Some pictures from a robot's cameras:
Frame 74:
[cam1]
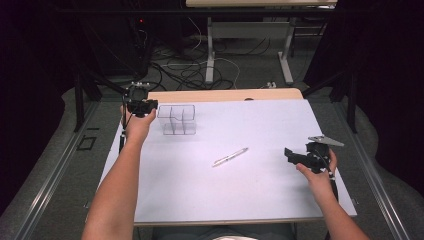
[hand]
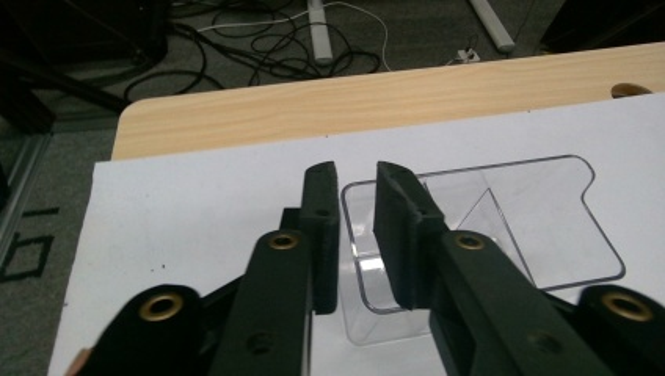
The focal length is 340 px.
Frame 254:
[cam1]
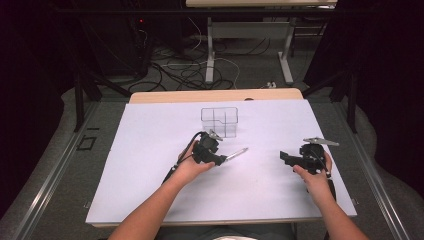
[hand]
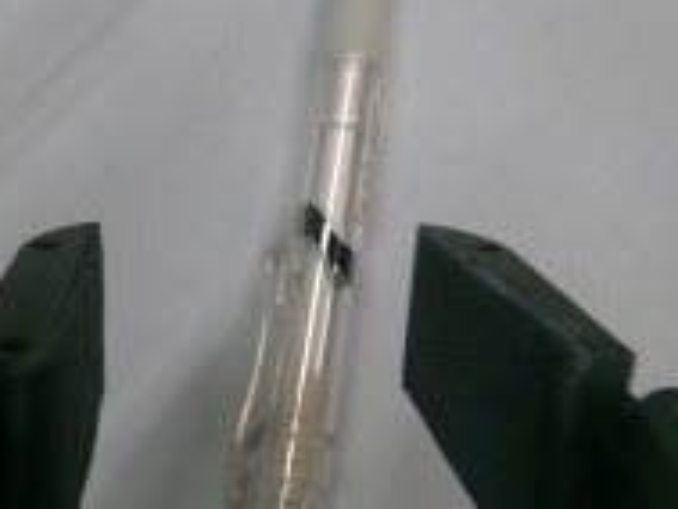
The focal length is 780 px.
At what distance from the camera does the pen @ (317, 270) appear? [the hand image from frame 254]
Somewhere near 0.5 ft.
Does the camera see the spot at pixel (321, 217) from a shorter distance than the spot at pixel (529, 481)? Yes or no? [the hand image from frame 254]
no
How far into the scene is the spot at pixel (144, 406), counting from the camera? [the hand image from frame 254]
Its depth is about 0.4 ft.
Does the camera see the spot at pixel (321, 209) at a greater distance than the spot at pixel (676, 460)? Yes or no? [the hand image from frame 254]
yes
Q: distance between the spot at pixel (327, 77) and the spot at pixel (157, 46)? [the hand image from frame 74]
Best guess: 2.1 ft.
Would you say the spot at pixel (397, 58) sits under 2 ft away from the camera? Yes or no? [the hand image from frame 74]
no
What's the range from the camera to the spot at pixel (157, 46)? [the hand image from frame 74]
About 4.0 ft.
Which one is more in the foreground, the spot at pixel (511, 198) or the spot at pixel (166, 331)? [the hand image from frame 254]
The spot at pixel (166, 331), it seems.
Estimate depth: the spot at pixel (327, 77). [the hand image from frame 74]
That's 4.1 ft.
